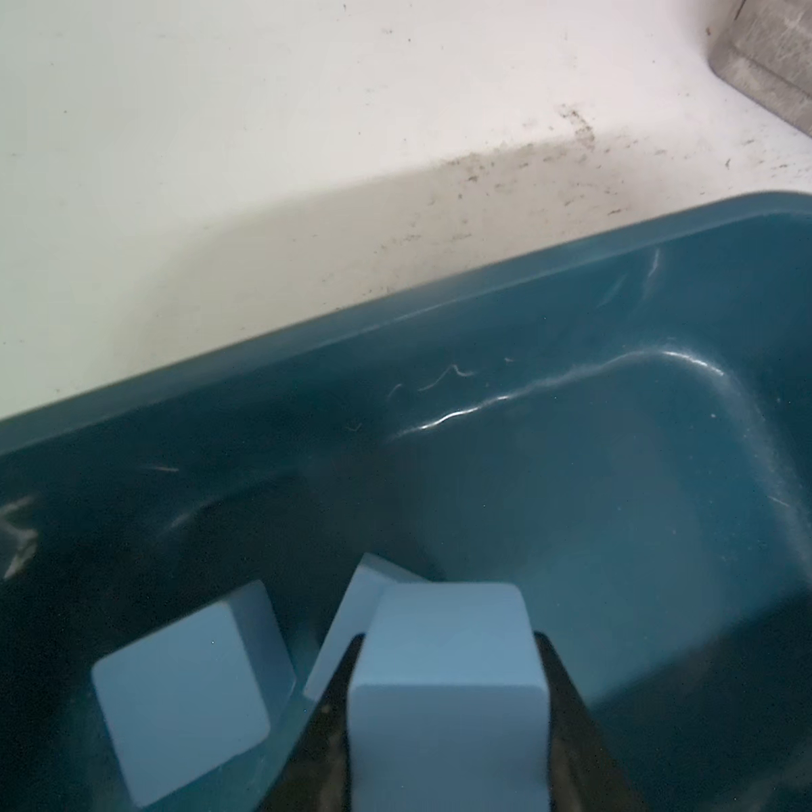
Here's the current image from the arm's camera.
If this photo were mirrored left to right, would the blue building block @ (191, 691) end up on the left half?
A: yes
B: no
B
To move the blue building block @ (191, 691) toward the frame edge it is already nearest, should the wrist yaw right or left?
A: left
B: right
B
